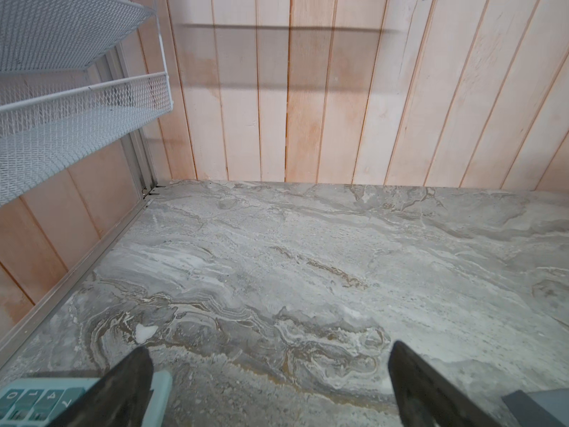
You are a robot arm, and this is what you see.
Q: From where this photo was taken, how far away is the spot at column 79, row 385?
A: Roughly 17.6 centimetres from the viewpoint.
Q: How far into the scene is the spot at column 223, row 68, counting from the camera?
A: Roughly 38.3 centimetres from the viewpoint.
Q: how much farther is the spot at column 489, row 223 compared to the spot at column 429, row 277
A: Around 8.8 centimetres deeper.
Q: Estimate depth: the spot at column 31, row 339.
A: The depth is 20.3 centimetres.
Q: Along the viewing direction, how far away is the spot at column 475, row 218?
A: It's roughly 38.1 centimetres from the lens.
